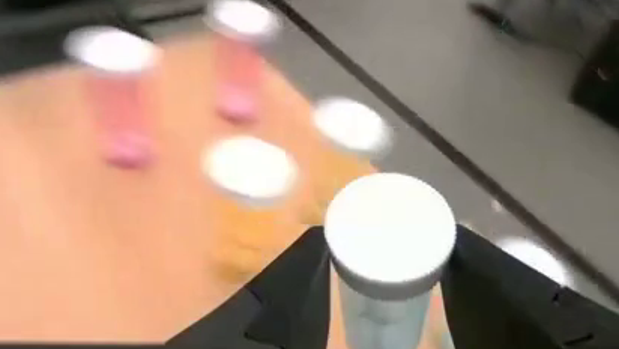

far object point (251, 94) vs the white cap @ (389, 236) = point (251, 94)
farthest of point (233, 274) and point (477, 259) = point (233, 274)
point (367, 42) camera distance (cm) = 220.0
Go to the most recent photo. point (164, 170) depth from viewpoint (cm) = 24.3
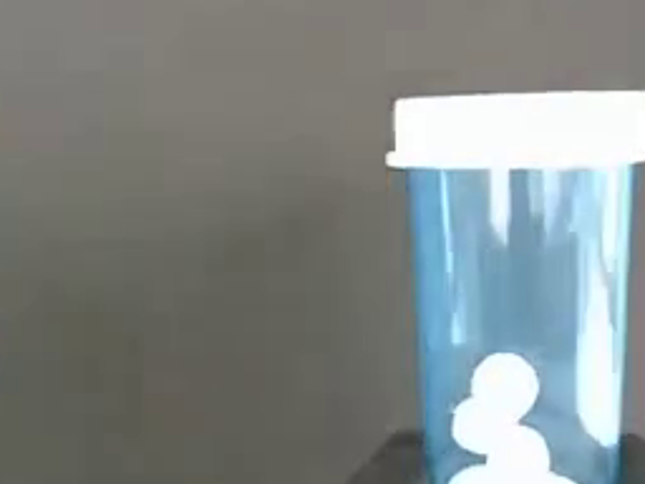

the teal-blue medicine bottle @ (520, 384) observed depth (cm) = 8.4
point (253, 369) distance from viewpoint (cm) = 13.1
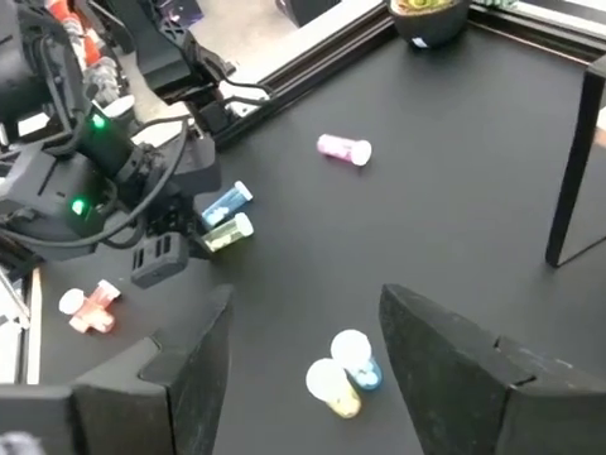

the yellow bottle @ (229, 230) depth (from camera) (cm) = 46.4
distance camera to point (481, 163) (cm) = 42.4
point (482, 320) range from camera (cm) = 33.3
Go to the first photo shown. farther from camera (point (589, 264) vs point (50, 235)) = point (589, 264)
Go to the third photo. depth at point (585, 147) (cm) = 24.2
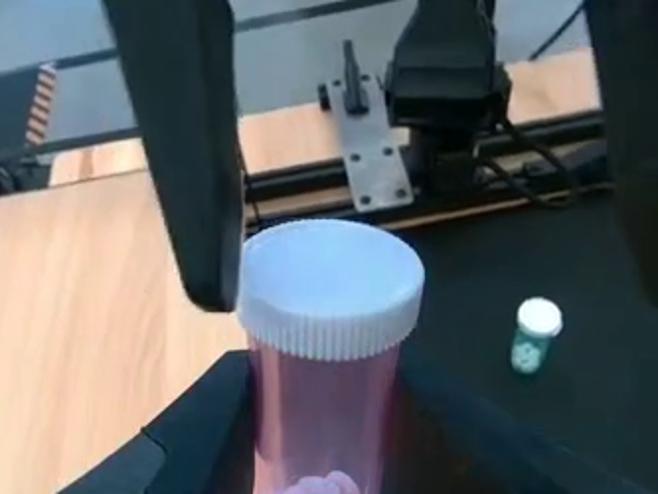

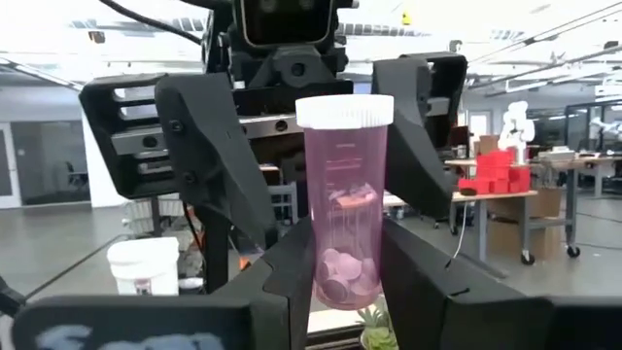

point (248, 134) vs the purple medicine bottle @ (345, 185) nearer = purple medicine bottle @ (345, 185)
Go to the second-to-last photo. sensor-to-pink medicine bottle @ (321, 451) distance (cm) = 9.6
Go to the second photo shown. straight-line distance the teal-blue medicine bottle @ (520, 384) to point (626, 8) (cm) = 10.0
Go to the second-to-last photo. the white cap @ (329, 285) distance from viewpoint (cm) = 8.6
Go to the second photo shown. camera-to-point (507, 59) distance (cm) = 14.7
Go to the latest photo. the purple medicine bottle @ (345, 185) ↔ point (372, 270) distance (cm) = 3.0
